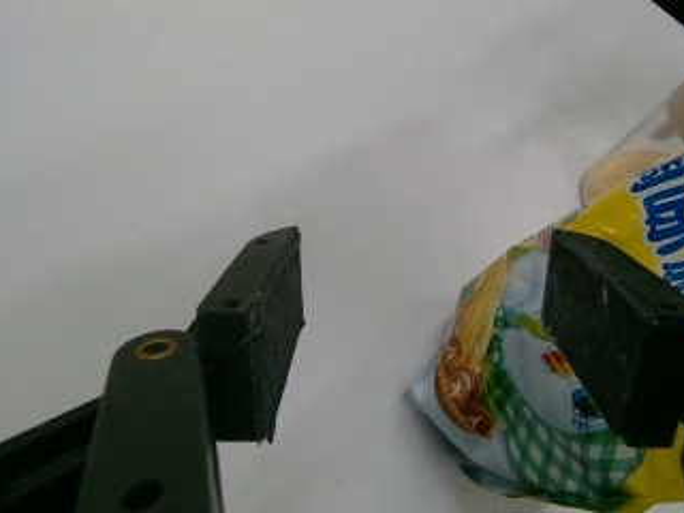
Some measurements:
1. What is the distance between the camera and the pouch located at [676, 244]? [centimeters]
Depth: 13.1 centimeters.
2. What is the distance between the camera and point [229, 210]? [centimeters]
Depth: 22.9 centimeters.
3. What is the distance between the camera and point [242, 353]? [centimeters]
Depth: 7.5 centimeters.
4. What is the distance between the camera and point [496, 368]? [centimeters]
Depth: 16.1 centimeters.
